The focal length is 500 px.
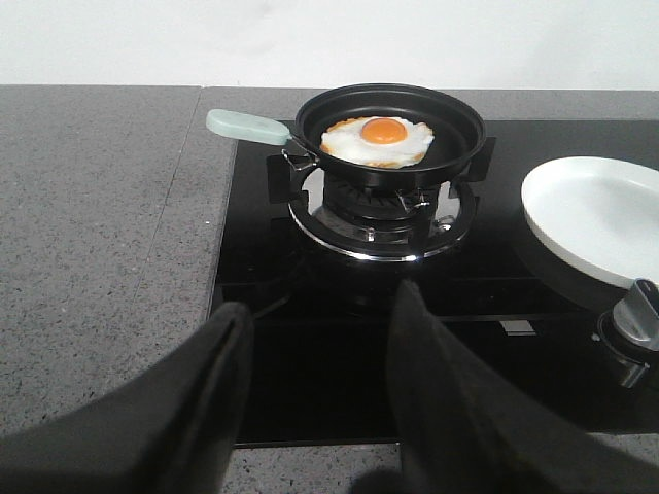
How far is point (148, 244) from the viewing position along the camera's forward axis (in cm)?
44.2

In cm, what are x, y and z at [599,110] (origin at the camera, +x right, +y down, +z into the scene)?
(35.5, -14.9, 67.0)

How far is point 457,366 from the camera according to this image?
0.293 feet

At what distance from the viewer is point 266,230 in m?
0.456

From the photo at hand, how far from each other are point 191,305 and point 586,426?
28.3 centimetres

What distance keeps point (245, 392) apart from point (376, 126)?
0.365m

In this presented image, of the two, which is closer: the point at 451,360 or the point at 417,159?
the point at 451,360

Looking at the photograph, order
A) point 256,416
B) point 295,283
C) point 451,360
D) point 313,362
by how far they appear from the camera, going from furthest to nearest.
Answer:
point 295,283, point 313,362, point 256,416, point 451,360

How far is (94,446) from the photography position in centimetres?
6.4

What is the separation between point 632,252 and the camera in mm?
437

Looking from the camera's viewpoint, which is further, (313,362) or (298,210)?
(298,210)

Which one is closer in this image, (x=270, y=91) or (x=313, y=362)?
(x=313, y=362)

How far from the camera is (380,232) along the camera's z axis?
43.7 centimetres

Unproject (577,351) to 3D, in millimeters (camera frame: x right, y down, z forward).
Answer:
(175, 90, 360)

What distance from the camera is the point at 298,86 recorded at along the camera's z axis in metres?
0.701

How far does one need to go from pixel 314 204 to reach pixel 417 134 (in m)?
0.113

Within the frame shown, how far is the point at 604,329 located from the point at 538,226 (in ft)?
0.338

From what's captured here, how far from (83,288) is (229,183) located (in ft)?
0.568

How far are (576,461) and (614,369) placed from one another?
0.336 meters

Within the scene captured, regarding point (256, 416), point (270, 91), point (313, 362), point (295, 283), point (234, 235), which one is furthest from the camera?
point (270, 91)

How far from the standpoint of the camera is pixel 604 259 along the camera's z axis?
16.90 inches

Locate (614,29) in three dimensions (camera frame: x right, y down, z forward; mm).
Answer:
(379, -260, 680)

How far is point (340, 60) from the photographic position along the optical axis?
0.682 m
